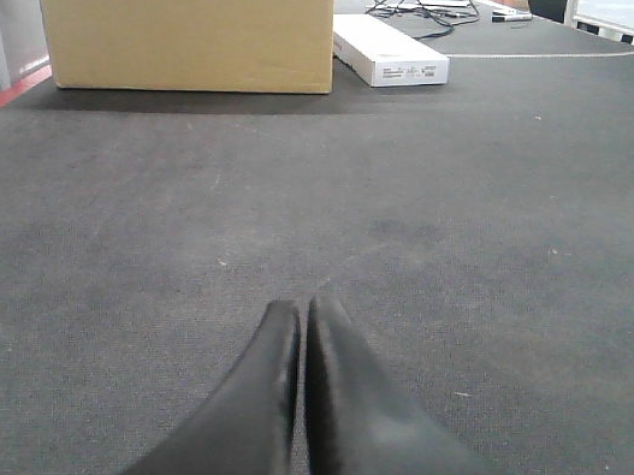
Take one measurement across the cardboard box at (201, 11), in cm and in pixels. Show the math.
Physical size ≈ 44.8 cm
Edge pixels: (41, 11), (332, 11)
Size in pixels = 332 - 41 = 291 px
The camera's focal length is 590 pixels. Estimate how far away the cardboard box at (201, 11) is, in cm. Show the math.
Depth = focal length × physical size / size in pixels = 590 × 44.8 / 291 = 90.8 cm
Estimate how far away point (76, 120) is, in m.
0.827
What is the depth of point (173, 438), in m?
0.070
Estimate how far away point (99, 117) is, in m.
0.847
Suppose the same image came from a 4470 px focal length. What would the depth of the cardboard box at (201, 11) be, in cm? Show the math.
Depth = focal length × physical size / size in pixels = 4470 × 44.8 / 291 = 688.2 cm
